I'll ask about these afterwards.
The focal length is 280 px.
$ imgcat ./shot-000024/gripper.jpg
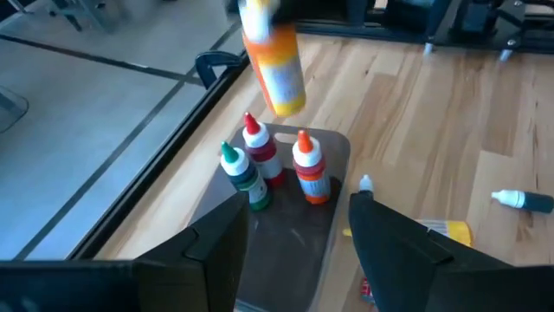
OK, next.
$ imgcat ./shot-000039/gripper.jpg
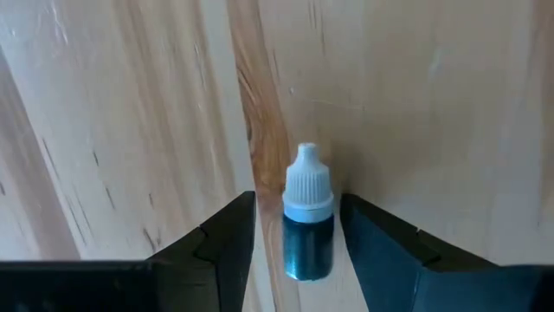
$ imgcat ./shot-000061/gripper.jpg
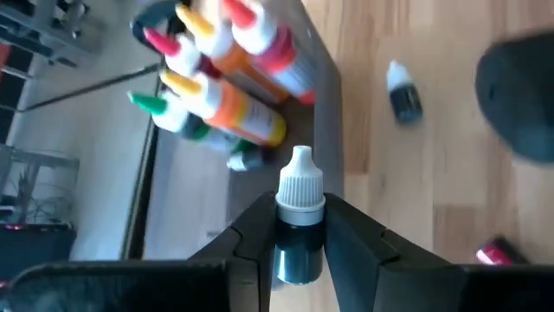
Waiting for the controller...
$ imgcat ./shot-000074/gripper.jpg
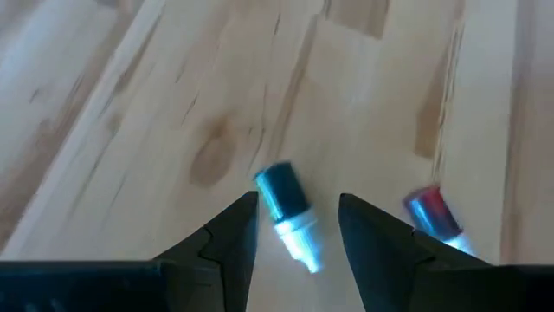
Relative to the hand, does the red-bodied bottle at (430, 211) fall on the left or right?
Should be right.
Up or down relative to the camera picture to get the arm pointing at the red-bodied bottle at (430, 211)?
I'd say down.
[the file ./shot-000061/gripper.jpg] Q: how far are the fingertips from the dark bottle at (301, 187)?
Roughly 0.022 m.
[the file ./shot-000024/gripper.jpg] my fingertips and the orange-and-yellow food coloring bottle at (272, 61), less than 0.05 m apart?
no
